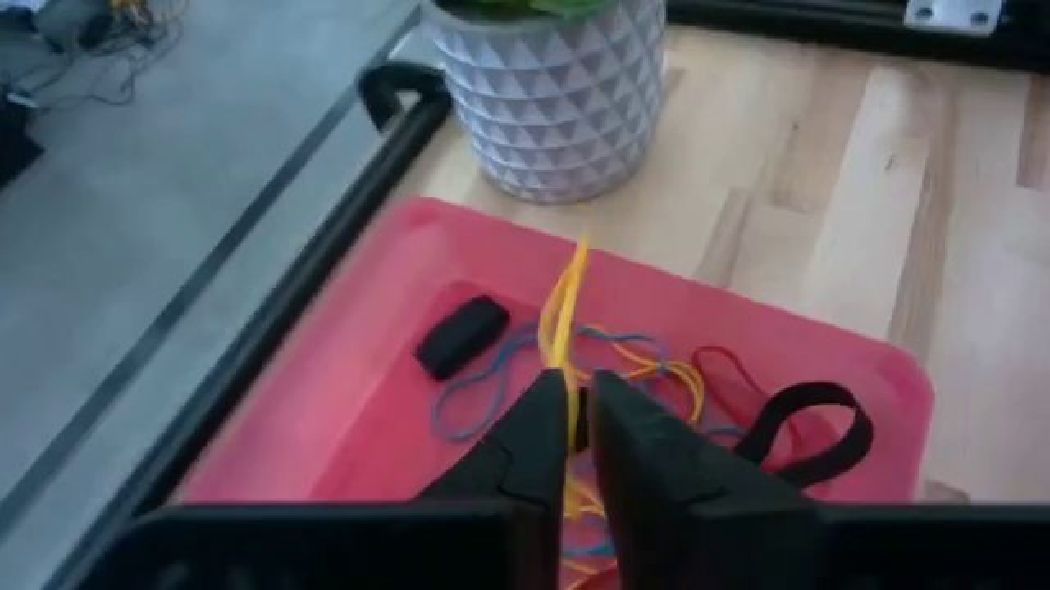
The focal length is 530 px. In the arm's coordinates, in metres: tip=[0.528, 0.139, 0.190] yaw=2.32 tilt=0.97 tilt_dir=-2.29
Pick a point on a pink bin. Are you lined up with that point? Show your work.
Pink bin: pixel (325, 440)
Going straight down, the gripper lands at: (604, 547)
Error right in the image ≈ -0.148 m
Error up in the image ≈ 0.058 m
Image right, in the arm's axes = (cos(yaw), sin(yaw)) = (cos(2.32), sin(2.32)) = (-0.681, 0.732)
Image up, in the arm's axes = (-sin(yaw), cos(yaw)) = (-0.732, -0.681)
Move = error right × image right + error up × image up = -0.148 × (-0.681, 0.732) + 0.058 × (-0.732, -0.681) = (0.058, -0.148) m
Target = tip + move = (0.528, 0.139) + (0.058, -0.148) = (0.586, -0.009) m
Distance to move = √(0.058² + (-0.148)²) = 0.159 m
Lined up (within 0.02 m)? 0.159 ≥ 0.02, so no
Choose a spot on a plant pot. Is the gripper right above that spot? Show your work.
Plant pot: pixel (552, 79)
Going straight down, the gripper lands at: (604, 547)
Error right in the image ≈ -0.007 m
Error up in the image ≈ 0.188 m
Image right, in the arm's axes = (cos(yaw), sin(yaw)) = (cos(2.32), sin(2.32)) = (-0.681, 0.732)
Image up, in the arm's axes = (-sin(yaw), cos(yaw)) = (-0.732, -0.681)
Move = error right × image right + error up × image up = -0.007 × (-0.681, 0.732) + 0.188 × (-0.732, -0.681) = (-0.133, -0.133) m
Target = tip + move = (0.528, 0.139) + (-0.133, -0.133) = (0.395, 0.006) m
Distance to move = √((-0.133)² + (-0.133)²) = 0.188 m
Lined up (within 0.02 m)? 0.188 ≥ 0.02, so no
